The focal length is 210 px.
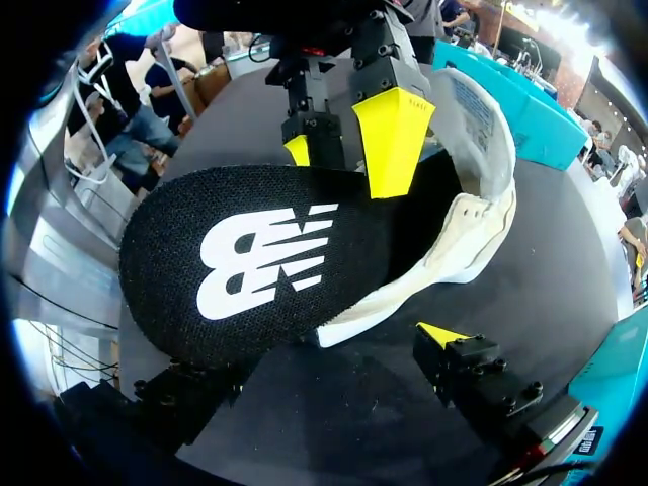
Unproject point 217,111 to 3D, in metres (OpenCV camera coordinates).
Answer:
(-0.305, -0.345, 0.388)

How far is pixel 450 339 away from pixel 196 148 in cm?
47.4

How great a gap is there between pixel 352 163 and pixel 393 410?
286 mm

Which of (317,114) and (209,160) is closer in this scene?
(317,114)

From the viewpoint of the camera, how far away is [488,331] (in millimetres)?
167

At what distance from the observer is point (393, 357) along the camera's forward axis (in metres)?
0.166

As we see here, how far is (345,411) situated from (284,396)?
56 mm

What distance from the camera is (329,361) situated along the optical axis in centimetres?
16.7

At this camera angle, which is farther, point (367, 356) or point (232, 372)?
point (367, 356)

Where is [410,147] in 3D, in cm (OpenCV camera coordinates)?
(2.5, -3.5, 6.5)

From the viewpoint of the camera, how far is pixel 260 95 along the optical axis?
40.0 cm

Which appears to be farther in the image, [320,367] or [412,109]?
[320,367]

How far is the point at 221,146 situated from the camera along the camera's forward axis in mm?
309

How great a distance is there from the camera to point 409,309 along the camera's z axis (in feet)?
0.604

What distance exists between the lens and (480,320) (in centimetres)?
17.3

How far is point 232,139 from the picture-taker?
316 millimetres

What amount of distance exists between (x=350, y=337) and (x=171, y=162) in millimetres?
457
